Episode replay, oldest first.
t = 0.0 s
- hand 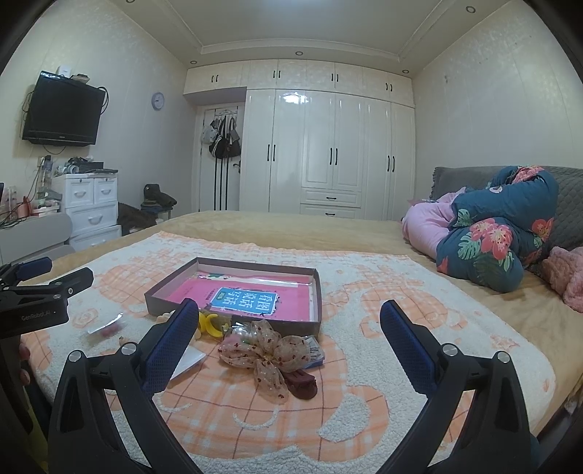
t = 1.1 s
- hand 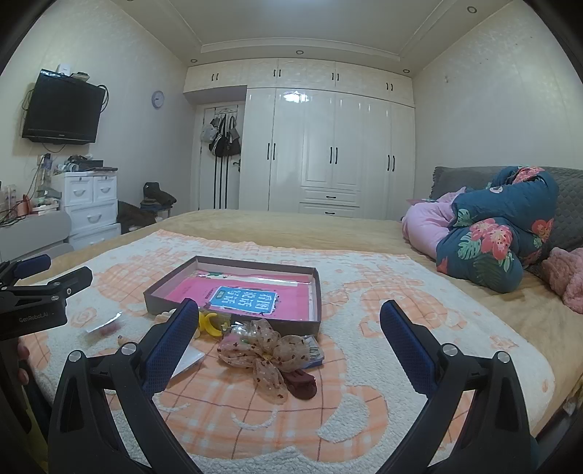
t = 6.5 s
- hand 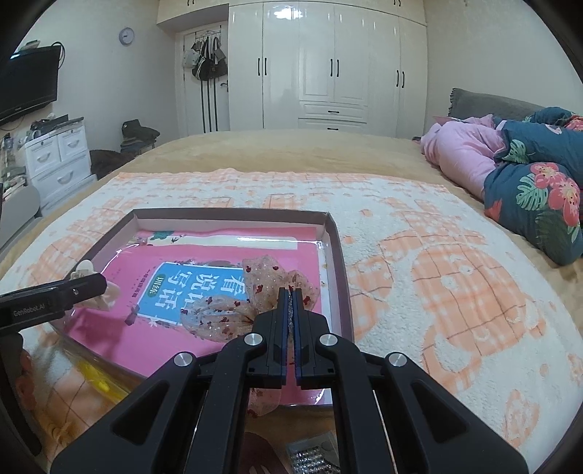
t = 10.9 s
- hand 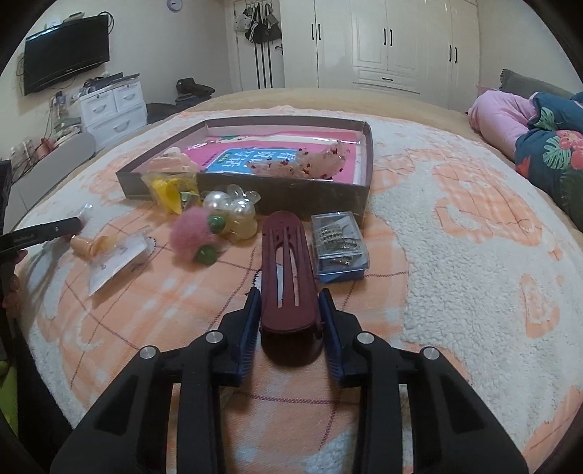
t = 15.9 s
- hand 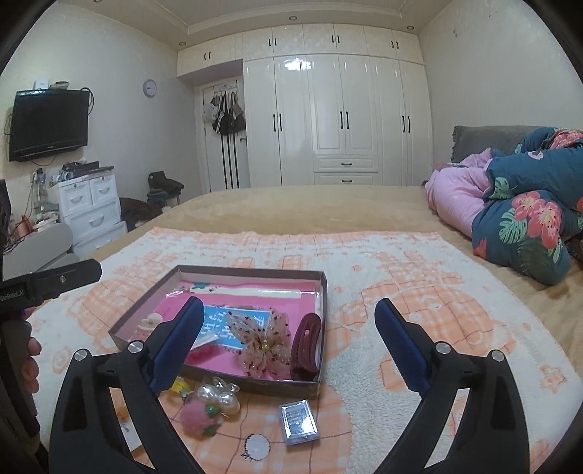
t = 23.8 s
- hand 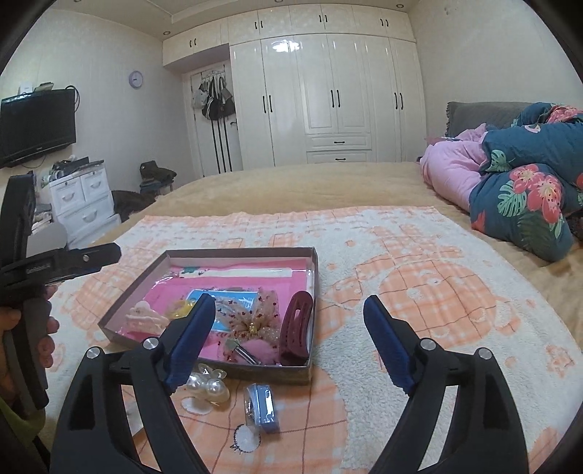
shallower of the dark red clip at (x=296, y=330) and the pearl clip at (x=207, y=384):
The pearl clip.
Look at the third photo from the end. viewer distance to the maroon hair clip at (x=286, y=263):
130 millimetres.
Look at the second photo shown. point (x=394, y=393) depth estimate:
193 millimetres.
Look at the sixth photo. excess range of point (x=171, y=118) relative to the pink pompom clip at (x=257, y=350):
2283 millimetres.
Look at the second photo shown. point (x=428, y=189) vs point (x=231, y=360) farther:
Point (x=428, y=189).
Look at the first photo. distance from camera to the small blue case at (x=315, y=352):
262 millimetres.
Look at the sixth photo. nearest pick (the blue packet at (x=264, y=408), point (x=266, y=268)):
The blue packet at (x=264, y=408).
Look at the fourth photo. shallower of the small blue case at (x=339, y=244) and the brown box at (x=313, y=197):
The small blue case.
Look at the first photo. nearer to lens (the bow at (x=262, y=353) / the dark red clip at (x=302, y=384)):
The dark red clip.
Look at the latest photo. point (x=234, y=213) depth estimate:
654 millimetres.
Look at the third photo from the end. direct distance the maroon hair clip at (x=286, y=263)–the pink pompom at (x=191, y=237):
64 millimetres.
